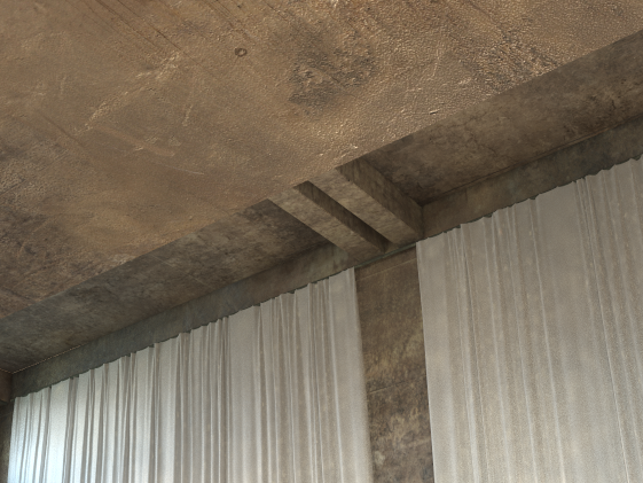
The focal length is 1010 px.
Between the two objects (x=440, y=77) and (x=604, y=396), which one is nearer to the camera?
(x=440, y=77)

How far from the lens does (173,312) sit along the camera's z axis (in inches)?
685

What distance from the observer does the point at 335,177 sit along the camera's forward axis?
524 inches

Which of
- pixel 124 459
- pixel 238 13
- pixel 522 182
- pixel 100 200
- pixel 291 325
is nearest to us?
pixel 238 13

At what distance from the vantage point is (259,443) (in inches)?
581

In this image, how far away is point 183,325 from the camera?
17.1 meters

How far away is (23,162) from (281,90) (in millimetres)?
1185

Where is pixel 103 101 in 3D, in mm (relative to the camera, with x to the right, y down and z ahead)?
(-839, -531, 4116)

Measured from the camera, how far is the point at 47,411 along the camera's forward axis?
18.2 metres

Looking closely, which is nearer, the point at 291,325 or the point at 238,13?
the point at 238,13

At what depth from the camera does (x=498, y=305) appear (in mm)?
13161

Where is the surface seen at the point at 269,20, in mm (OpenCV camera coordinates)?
(-176, -775, 3751)

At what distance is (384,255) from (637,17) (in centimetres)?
1112

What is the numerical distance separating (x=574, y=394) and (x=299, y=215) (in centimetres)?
453

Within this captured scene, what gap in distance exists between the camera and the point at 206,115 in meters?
4.20

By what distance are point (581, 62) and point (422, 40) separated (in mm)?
9032

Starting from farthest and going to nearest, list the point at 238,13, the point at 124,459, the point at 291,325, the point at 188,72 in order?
the point at 124,459, the point at 291,325, the point at 188,72, the point at 238,13

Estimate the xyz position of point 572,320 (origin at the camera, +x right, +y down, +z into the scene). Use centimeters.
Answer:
(314, 98, 1242)

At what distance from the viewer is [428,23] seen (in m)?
3.78

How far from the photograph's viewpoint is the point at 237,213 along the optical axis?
15.0 m

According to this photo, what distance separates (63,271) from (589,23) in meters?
2.87

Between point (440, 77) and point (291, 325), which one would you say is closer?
point (440, 77)

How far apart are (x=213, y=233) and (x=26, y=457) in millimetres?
5931
